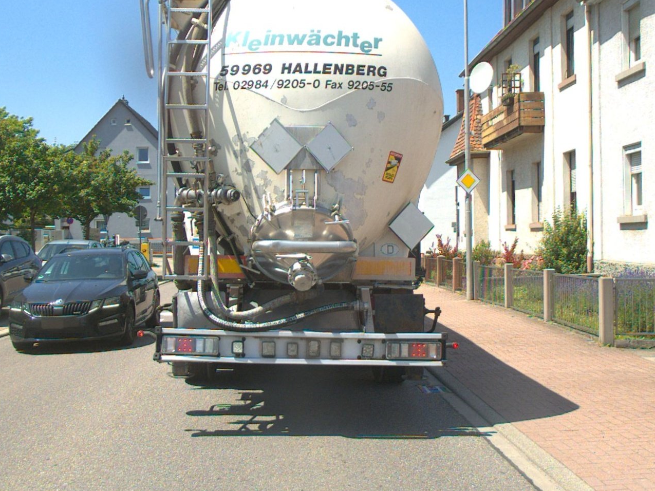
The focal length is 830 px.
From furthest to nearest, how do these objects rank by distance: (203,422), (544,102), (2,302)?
(544,102) → (2,302) → (203,422)

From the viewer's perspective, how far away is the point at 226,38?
21.9 feet

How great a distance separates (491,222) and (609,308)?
18368 mm

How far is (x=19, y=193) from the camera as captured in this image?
26047 millimetres

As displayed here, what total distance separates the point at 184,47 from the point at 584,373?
5628 mm

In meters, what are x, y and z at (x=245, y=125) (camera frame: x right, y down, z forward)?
(-0.66, -0.92, 6.61)

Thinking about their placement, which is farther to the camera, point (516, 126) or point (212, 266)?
point (516, 126)

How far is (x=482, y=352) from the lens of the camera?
1117 centimetres

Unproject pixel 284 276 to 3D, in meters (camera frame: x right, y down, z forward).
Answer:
(-0.37, 0.25, 7.10)

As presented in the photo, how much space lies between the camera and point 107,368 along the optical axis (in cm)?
1025

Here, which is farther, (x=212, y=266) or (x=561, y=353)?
(x=561, y=353)

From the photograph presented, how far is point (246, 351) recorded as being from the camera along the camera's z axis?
21.0ft

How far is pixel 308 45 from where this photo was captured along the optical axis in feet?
21.5

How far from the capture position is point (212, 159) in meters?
6.22

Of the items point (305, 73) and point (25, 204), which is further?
point (25, 204)

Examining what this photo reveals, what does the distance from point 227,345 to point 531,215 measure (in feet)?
64.7

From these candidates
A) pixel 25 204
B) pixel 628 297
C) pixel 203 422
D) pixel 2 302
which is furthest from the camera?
pixel 25 204

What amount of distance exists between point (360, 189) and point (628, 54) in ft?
44.3

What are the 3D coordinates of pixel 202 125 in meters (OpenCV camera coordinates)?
(-1.02, -0.93, 6.69)

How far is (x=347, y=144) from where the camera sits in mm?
6526

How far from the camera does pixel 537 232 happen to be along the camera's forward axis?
24.4 m

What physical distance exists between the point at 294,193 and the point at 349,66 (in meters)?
1.05

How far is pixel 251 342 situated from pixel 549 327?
7.92 metres
